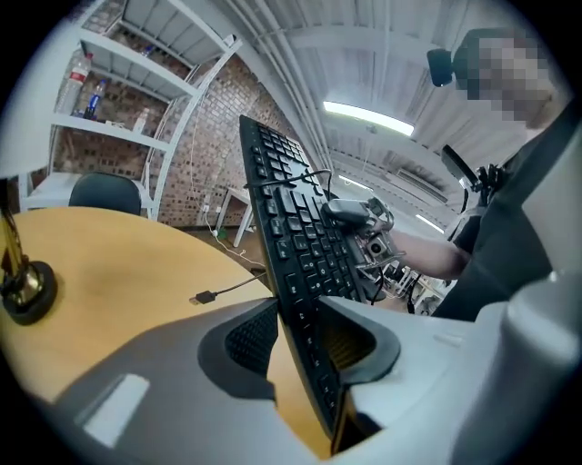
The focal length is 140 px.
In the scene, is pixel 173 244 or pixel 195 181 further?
pixel 195 181

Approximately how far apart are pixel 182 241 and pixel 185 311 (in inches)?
11.09

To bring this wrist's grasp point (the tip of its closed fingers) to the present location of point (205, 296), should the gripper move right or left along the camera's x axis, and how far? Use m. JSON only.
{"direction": "left", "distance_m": 0.210}

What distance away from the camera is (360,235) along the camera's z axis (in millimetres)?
238

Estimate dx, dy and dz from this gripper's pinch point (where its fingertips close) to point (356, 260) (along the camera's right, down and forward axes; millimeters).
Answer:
(98, -4, 117)

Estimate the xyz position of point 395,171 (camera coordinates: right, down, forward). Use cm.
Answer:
(285.4, -176.8, 329.5)

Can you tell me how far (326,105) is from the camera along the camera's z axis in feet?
4.951

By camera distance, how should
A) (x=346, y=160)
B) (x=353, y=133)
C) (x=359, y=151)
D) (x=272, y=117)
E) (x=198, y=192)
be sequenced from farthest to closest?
(x=346, y=160) → (x=359, y=151) → (x=353, y=133) → (x=272, y=117) → (x=198, y=192)

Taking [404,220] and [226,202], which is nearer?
[226,202]

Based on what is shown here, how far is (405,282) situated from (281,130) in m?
5.311

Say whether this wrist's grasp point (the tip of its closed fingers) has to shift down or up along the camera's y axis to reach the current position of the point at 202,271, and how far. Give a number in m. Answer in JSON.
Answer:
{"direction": "down", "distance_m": 0.057}

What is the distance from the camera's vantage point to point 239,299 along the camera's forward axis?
12.49 inches

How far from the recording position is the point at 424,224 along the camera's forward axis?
4.065 m

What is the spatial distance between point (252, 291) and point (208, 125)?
1.934 meters

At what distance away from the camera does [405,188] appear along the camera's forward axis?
326.1cm

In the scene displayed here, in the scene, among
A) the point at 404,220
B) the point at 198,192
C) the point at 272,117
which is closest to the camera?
the point at 198,192

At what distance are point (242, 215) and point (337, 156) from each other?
3.414 m

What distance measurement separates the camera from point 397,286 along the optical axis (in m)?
3.658

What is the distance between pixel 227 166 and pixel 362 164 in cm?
377.2

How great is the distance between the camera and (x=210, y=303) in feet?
0.848

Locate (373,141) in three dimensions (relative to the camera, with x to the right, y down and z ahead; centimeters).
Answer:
(153.9, -182.9, 225.5)

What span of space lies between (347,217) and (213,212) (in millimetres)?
2280

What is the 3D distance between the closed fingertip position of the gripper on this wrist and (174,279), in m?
0.341

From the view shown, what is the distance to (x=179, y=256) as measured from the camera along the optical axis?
32.9cm

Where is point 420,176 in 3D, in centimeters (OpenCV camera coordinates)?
(327.6, -146.8, 275.1)

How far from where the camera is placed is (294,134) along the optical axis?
265.0 cm
